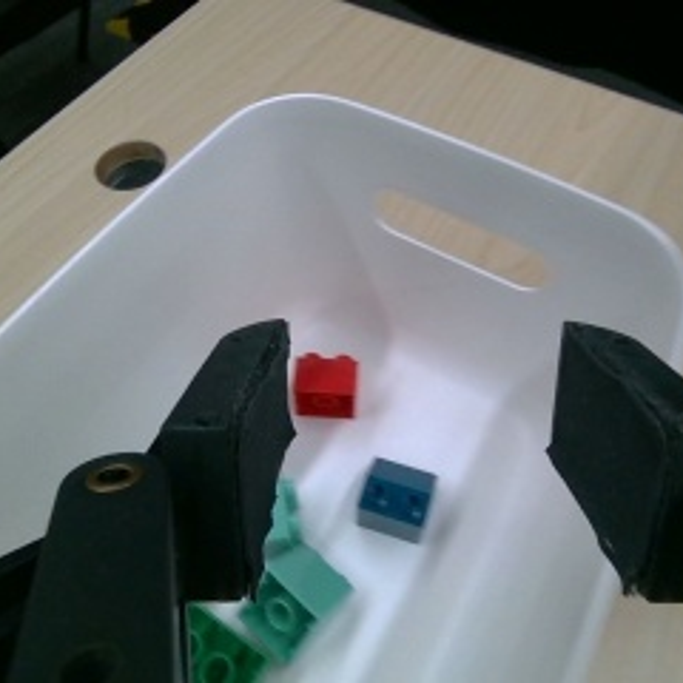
Work out how far the blue brick seen at (396, 499) is from the red brick seen at (323, 385). Roughly is fine. Spell it out.
Seventy-one millimetres.
More than 20 millimetres wide: is that true of the blue brick seen at (396, 499)? (yes/no)
Yes.
Compute the depth of the red brick seen at (323, 385) in camera coordinates. Roughly is fine. Spell it out.
Three hundred thirteen millimetres.
